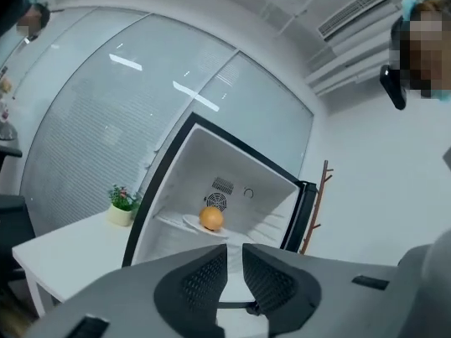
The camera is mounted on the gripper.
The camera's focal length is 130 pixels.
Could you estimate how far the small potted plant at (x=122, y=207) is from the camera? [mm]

About 460 millimeters

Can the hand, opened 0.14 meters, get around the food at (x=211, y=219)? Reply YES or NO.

YES

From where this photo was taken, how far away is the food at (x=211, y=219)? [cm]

About 34 centimeters

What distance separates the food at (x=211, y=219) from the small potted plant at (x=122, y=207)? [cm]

About 48 centimeters

